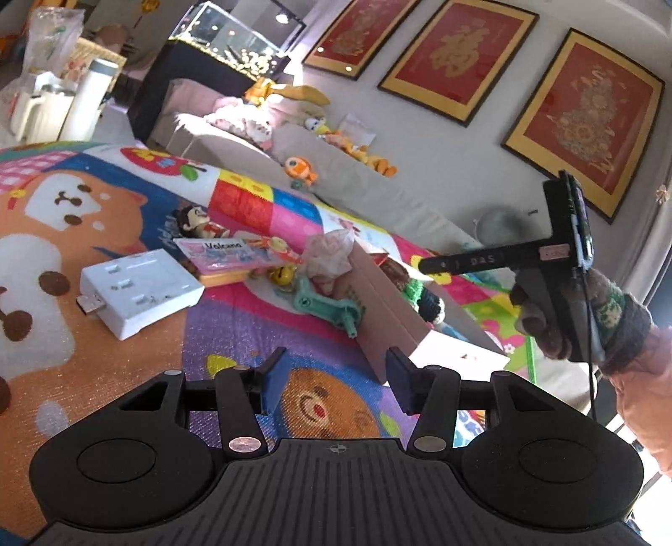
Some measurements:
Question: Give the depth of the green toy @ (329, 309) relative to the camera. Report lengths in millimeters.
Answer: about 306 mm

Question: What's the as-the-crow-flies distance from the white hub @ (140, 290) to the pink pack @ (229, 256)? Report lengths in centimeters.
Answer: about 10 cm

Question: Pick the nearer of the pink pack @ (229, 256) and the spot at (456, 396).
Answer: the spot at (456, 396)

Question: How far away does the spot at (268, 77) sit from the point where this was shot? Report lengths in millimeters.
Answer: about 2170 mm

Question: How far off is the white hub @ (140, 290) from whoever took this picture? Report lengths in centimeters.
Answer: about 16 cm

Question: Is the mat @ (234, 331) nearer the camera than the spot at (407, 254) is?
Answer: yes

